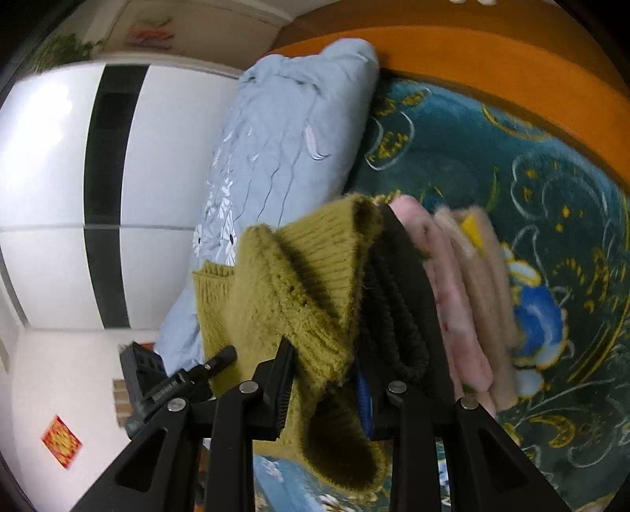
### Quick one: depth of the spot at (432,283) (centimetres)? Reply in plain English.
The camera is separated from the spot at (432,283) by 17.1 cm.

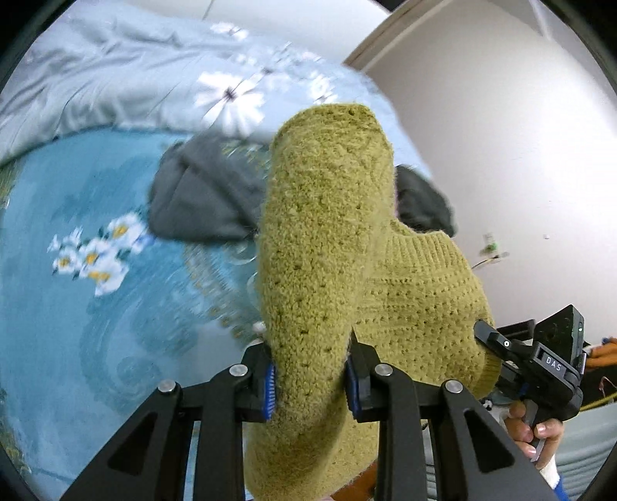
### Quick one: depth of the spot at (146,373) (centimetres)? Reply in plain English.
The camera is separated from the spot at (146,373) by 26.0 cm.

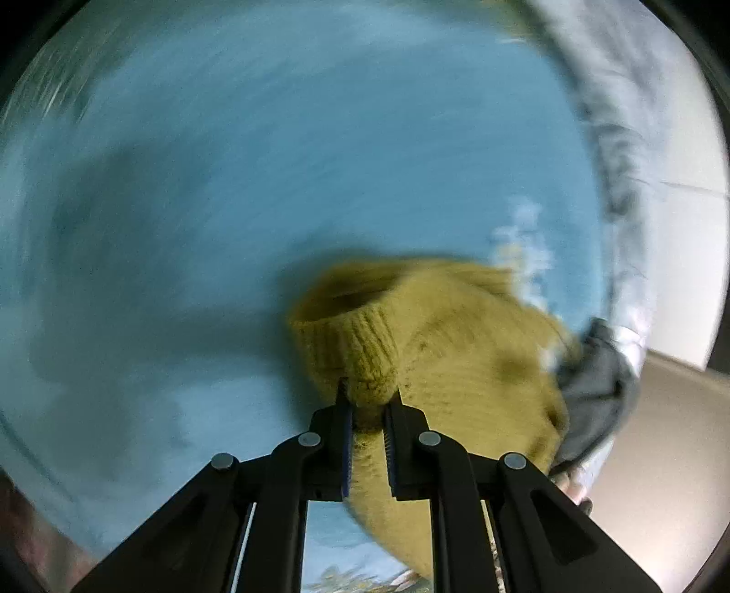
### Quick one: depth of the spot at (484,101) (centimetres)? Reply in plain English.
The camera is separated from the spot at (484,101) by 16.2 cm.

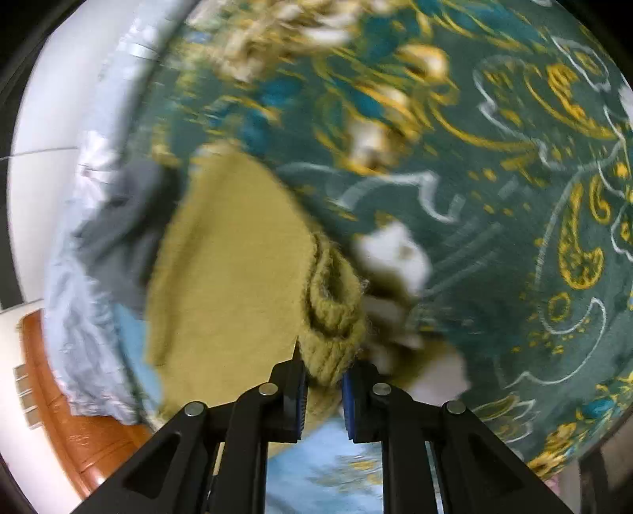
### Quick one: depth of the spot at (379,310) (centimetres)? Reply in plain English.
The camera is separated from the spot at (379,310) by 14.9 cm.

